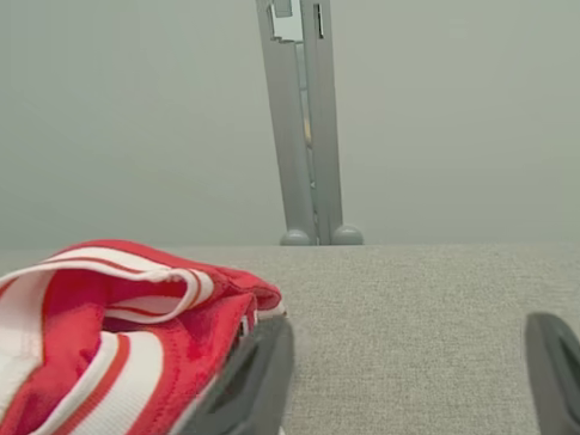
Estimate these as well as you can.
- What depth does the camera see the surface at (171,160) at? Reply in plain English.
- The depth is 0.758 m.
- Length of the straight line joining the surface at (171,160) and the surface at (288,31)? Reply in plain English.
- The distance is about 0.210 m.
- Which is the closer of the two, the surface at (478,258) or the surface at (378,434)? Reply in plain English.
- The surface at (378,434) is closer.
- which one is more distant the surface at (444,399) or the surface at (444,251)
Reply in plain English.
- The surface at (444,251) is more distant.
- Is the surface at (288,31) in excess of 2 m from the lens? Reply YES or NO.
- NO
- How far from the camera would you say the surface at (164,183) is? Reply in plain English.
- Estimated at 0.772 m.
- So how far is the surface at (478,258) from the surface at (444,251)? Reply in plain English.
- Somewhere around 0.028 m.
